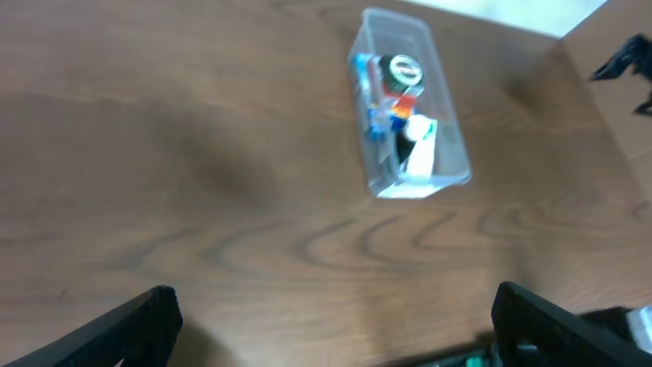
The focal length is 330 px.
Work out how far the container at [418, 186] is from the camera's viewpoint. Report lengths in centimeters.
48.1 cm
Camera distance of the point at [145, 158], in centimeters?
43.1 cm
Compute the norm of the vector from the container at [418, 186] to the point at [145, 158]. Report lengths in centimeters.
37.5 cm
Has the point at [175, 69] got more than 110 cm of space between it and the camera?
No
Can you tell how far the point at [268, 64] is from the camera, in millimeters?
563 mm
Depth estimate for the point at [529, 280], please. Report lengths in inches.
22.4 in
